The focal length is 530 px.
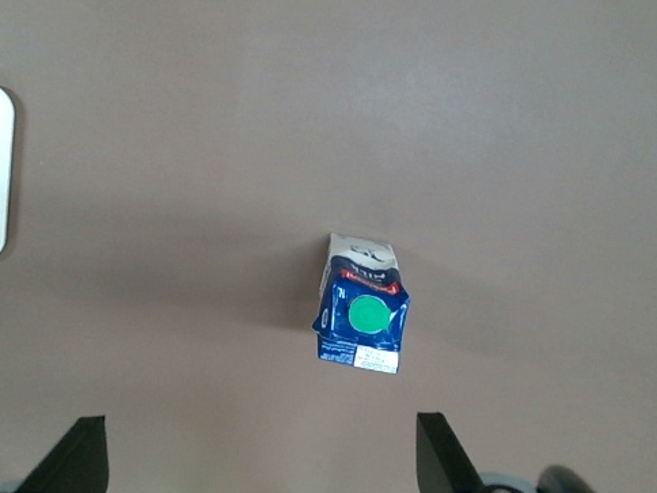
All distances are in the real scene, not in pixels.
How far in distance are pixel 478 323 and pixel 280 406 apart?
274 mm

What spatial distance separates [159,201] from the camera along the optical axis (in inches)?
24.82

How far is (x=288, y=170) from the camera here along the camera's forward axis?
62.9 cm

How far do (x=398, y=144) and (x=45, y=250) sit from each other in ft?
1.496

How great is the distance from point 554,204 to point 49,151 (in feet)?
2.017

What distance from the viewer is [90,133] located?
24.10 inches

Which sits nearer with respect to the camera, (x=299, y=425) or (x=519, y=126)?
(x=519, y=126)

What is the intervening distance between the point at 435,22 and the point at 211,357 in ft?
1.605

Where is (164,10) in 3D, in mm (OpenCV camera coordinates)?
(-190, -274, 589)

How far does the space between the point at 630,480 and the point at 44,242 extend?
0.819m

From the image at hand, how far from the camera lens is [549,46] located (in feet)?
2.002

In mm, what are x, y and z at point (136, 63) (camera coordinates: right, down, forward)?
(-227, -216, 599)

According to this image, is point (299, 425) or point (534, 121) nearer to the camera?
point (534, 121)

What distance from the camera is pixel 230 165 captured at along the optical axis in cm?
62.5

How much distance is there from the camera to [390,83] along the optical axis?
2.010ft

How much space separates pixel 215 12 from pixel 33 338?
1.540 ft

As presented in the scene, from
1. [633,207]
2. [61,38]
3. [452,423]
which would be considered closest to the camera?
[61,38]

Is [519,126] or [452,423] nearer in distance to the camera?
[519,126]

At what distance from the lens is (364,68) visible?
609 millimetres

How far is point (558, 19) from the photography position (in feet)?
1.984

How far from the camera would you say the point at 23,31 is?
23.12 inches

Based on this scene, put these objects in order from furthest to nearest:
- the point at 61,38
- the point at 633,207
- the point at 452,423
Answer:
the point at 452,423 > the point at 633,207 > the point at 61,38

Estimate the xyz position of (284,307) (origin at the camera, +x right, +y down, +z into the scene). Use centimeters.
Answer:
(-5.6, 7.6, 66.1)
